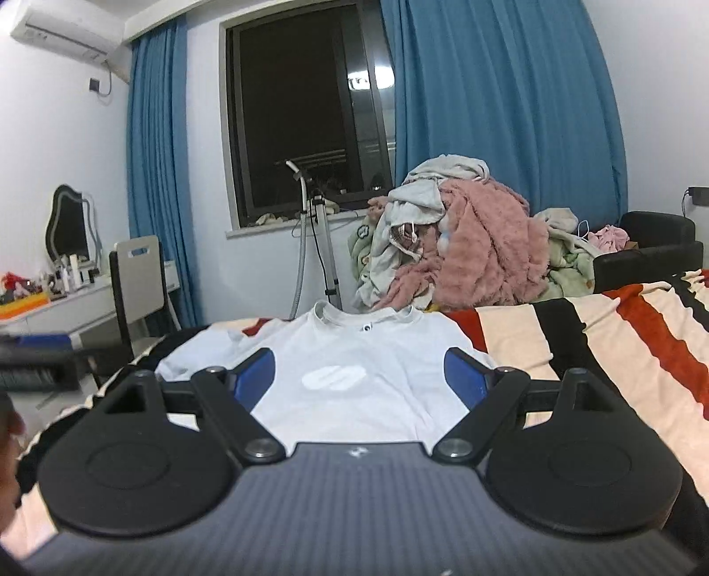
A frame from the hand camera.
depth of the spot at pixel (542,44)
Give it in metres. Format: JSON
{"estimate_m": 1.366}
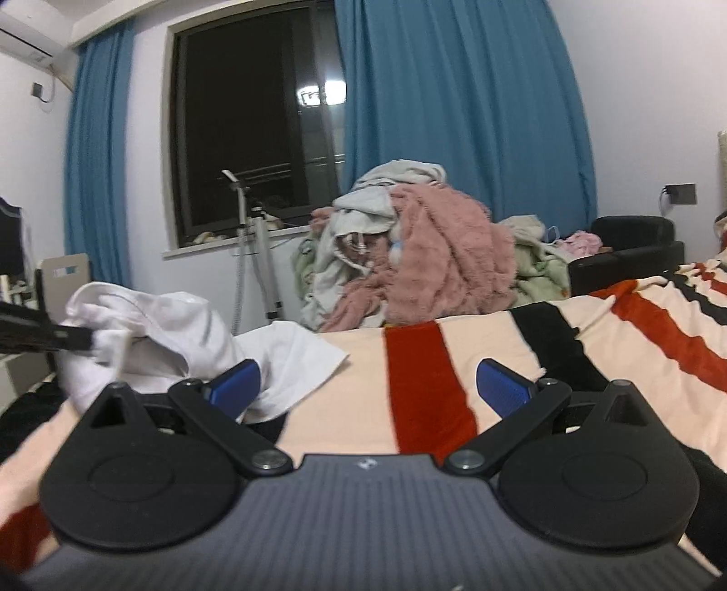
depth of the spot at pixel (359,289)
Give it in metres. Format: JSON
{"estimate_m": 1.158}
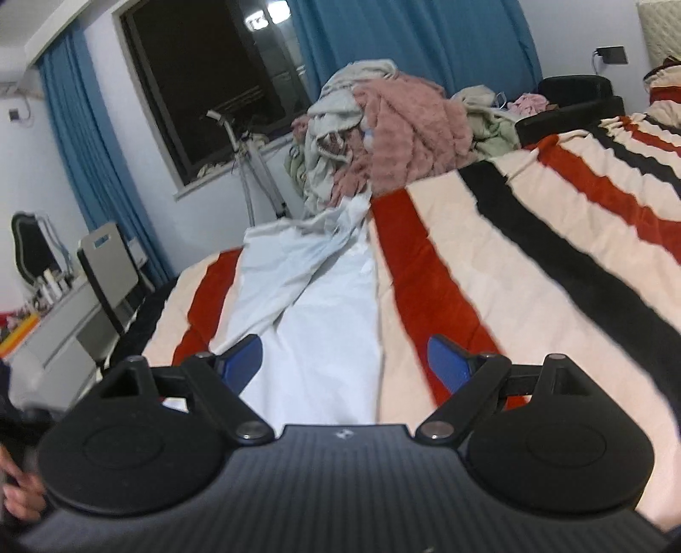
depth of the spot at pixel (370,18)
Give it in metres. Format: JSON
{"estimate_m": 1.367}
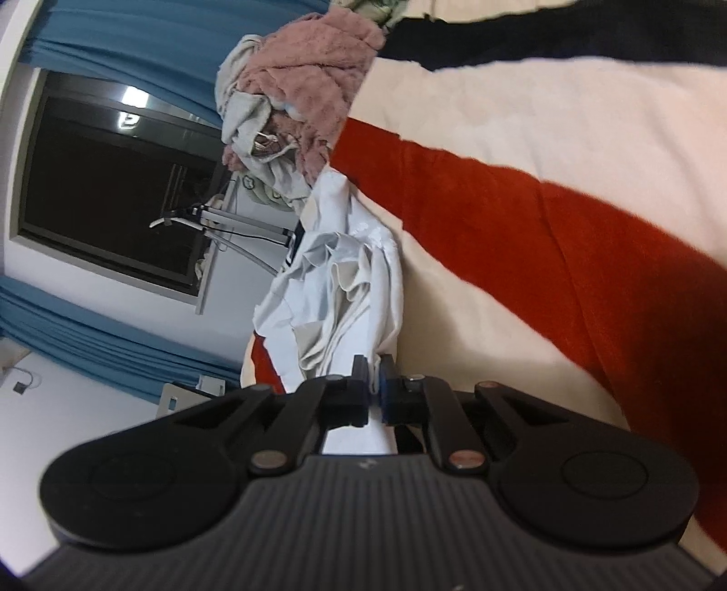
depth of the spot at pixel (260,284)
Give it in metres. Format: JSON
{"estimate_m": 1.812}
